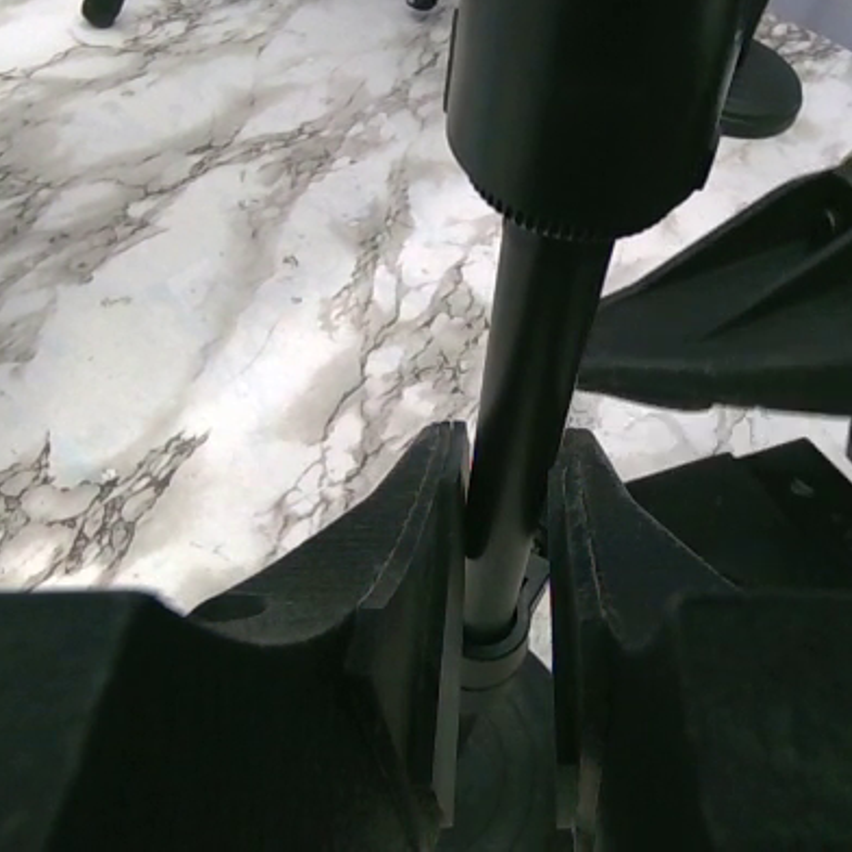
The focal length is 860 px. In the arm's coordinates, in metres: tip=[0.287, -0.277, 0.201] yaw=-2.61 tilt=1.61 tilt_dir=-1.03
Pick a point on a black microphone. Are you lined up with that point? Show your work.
Black microphone: pixel (590, 5)
Going straight down, the gripper lands at: (421, 762)
Offset right in the image ≈ -0.008 m (as if seen from straight overhead; perspective puts the point's pixel right of the landing spot)
Offset up in the image ≈ -0.025 m (as if seen from straight overhead; perspective puts the point's pixel above the landing spot)
Image right, in the arm's axes = (cos(yaw), sin(yaw)) = (cos(-2.61), sin(-2.61)) = (-0.862, -0.507)
Image up, in the arm's axes = (-sin(yaw), cos(yaw)) = (0.507, -0.862)
Move = offset right * image right + offset up * image up = -0.008 * (-0.862, -0.507) + (-0.025) * (0.507, -0.862) = (-0.006, 0.026) m
Target = tip + move = (0.287, -0.277) + (-0.006, 0.026) = (0.281, -0.251) m
Length of the move = sqrt((-0.006)^2 + 0.026^2) = 0.027 m
Lined up (within 0.02 m)? 0.027 >= 0.02, so no
